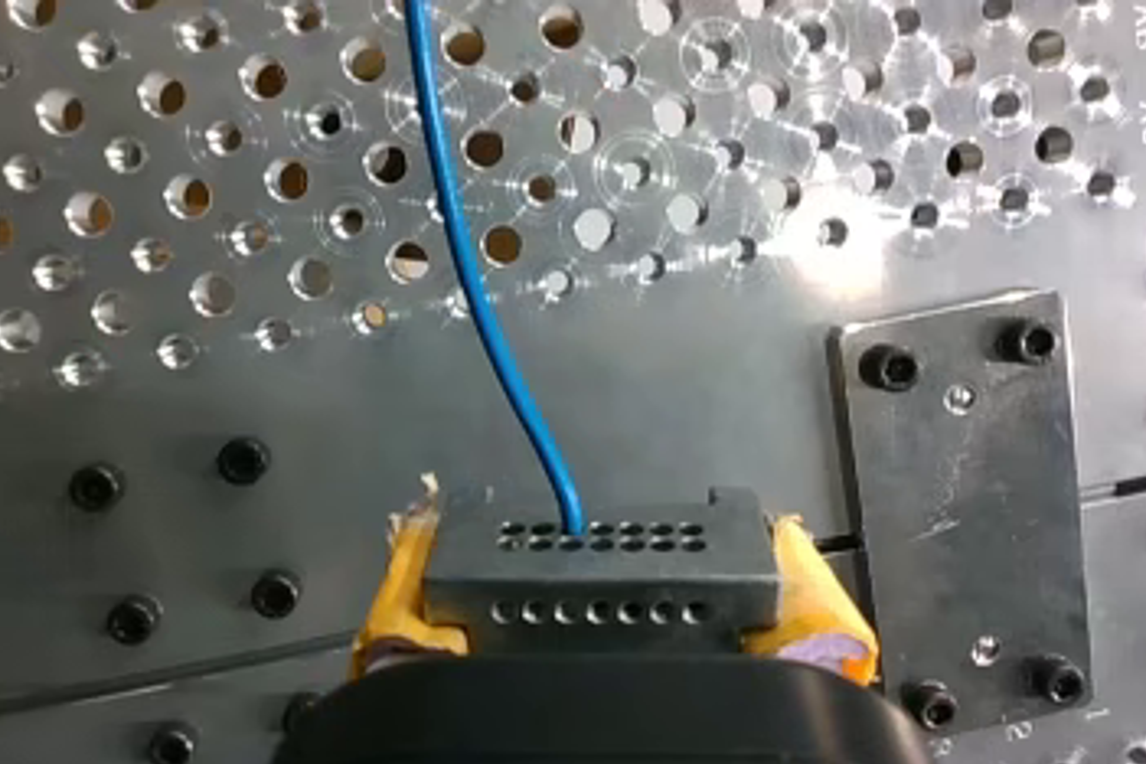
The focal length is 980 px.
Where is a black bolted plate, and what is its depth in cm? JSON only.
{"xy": [955, 491], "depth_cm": 22.1}
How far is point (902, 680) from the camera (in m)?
0.229
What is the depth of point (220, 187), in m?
0.199
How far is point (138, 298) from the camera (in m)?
0.202
